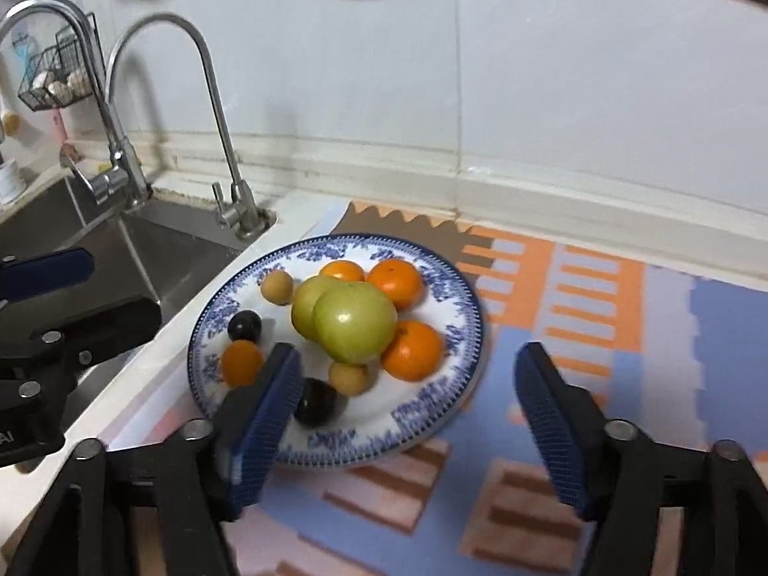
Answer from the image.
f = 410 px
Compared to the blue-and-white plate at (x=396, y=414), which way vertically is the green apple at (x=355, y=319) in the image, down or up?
Up.
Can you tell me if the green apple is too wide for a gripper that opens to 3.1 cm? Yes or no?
Yes.
